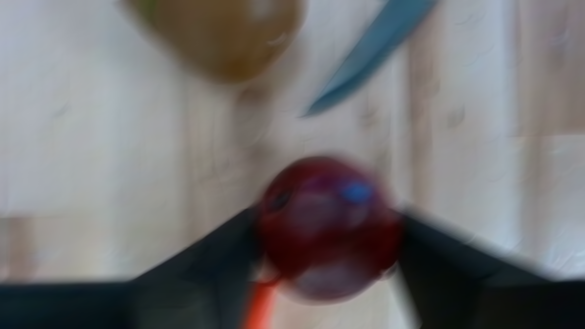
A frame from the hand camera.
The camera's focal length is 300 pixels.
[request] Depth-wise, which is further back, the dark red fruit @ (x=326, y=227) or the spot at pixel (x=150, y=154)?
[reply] the spot at pixel (x=150, y=154)
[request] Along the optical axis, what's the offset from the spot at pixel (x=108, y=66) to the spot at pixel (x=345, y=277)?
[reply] -0.042 meters
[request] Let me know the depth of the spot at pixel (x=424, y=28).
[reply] 0.124 meters
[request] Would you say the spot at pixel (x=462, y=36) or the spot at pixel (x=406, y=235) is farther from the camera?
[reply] the spot at pixel (x=462, y=36)
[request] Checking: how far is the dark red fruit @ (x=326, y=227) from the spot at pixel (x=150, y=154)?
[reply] 0.087 meters
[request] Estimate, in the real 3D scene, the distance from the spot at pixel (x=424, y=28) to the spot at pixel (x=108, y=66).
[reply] 0.137 meters
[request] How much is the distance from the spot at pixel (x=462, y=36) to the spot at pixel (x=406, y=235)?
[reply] 0.091 meters
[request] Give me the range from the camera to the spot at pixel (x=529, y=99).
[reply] 0.122 meters
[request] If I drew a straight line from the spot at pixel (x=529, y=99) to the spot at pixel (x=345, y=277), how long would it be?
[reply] 0.109 meters
